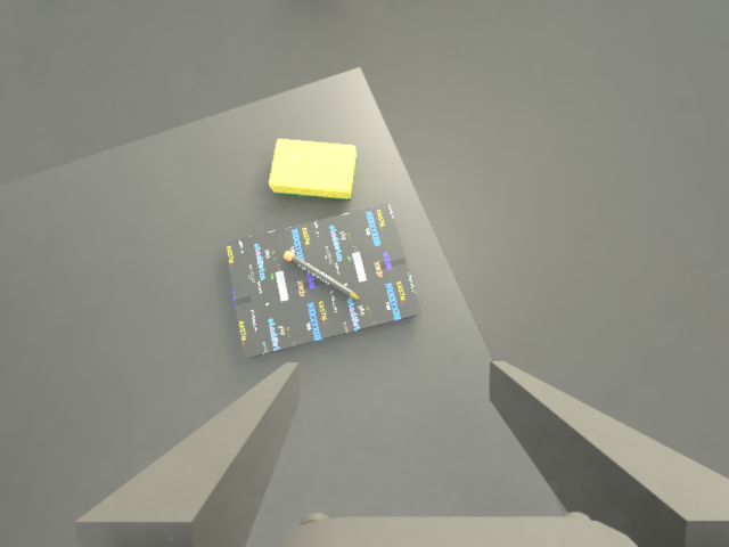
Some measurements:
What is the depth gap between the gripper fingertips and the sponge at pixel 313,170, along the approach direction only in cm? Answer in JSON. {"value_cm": 33.2}
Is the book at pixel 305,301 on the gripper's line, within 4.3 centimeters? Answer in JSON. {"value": false}
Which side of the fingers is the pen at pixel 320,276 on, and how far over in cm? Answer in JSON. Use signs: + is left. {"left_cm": 6.6}
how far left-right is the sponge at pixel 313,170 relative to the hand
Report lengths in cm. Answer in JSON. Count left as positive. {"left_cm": 8.0}
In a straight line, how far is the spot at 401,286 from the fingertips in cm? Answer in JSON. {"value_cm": 29.2}
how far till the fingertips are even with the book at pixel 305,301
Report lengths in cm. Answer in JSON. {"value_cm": 28.6}
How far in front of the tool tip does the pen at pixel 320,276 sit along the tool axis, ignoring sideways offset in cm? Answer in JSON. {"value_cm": 28.5}
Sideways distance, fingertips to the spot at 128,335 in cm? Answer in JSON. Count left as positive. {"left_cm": 30.9}
